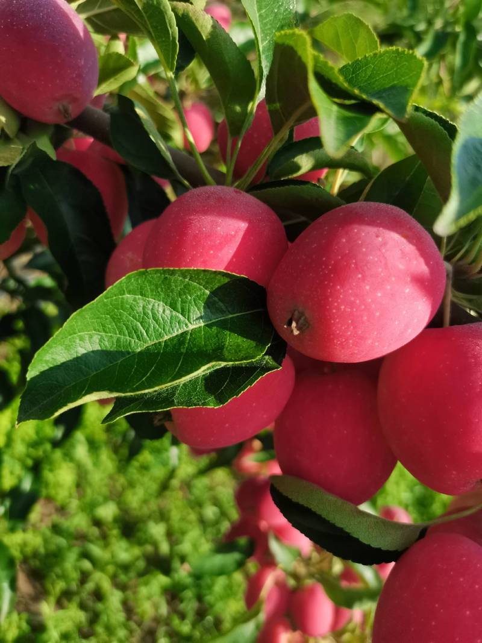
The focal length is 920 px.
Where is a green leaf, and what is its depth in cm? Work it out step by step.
Position in the image: (147, 337)
Endpoints: (26, 385), (266, 295)
Span in the image = √((266 - 26)² + (385 - 295)²) = 256 px
Real span ≈ 5.8 cm
Depth = focal length · real span / span in the image = 920 · 5.8 / 256 = 20.8 cm
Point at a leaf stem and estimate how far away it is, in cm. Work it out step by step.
Position in the image: (188, 131)
Endpoints: (166, 73), (209, 184)
Span in the image = √((209 - 166)² + (184 - 73)²) = 119 px
Real span ≈ 3.3 cm
Depth = focal length · real span / span in the image = 920 · 3.3 / 119 = 25.5 cm
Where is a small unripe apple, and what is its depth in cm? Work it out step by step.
Position in the image: (356, 284)
Endpoints: (276, 328), (434, 243)
Span in the image = √((434 - 276)² + (328 - 243)²) = 179 px
Real span ≈ 4.1 cm
Depth = focal length · real span / span in the image = 920 · 4.1 / 179 = 21.1 cm
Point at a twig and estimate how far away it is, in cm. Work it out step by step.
Position in the image: (179, 159)
Endpoints: (78, 116), (223, 183)
Span in the image = √((223 - 78)² + (183 - 116)²) = 160 px
Real span ≈ 5.0 cm
Depth = focal length · real span / span in the image = 920 · 5.0 / 160 = 28.8 cm
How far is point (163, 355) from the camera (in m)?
0.21
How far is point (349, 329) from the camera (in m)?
0.21
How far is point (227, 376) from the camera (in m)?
0.22
